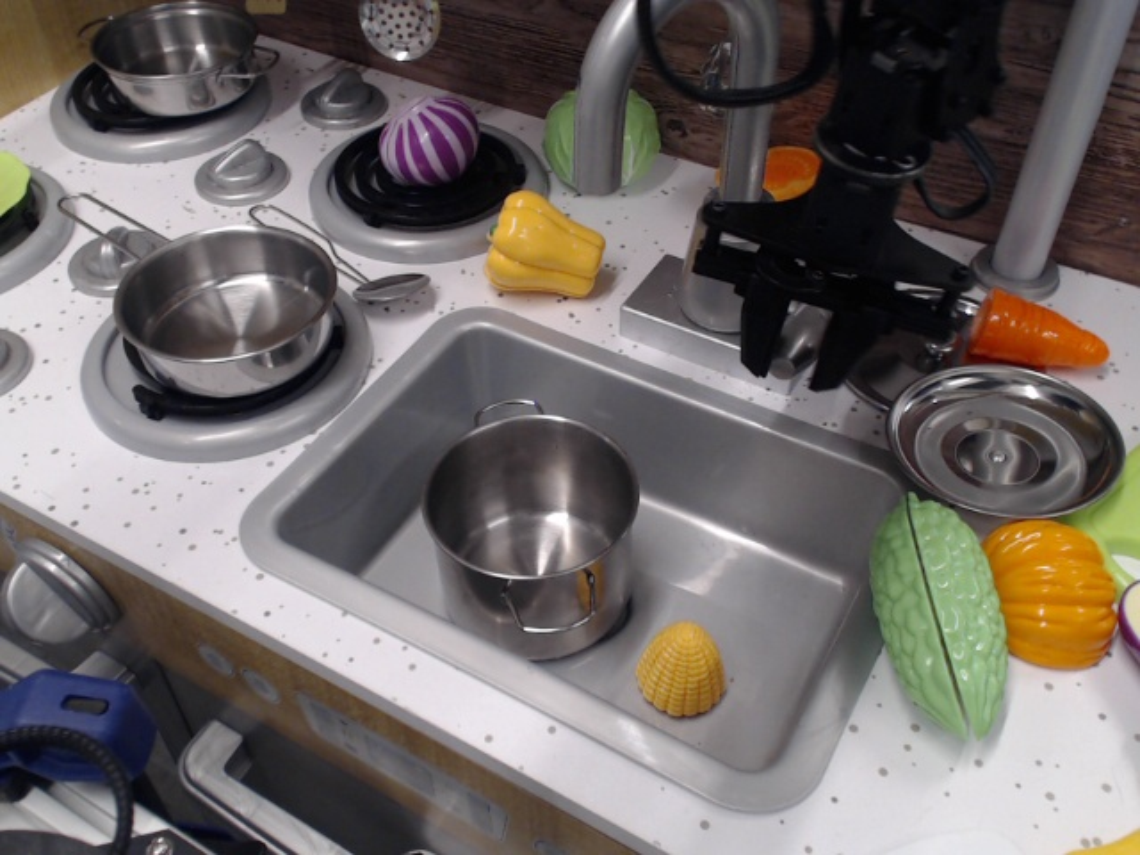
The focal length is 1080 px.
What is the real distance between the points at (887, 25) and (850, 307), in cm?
10.7
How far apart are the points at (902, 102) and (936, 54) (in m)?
0.022
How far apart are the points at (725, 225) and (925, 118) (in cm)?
8.3
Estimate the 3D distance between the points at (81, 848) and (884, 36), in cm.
32.9
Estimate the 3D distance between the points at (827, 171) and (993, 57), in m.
0.061
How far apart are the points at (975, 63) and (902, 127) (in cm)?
2.8
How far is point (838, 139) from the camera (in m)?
0.367
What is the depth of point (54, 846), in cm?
25.9
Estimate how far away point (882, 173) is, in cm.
36.0
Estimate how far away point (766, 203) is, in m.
0.417
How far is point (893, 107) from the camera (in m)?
0.345
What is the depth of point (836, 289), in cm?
41.6
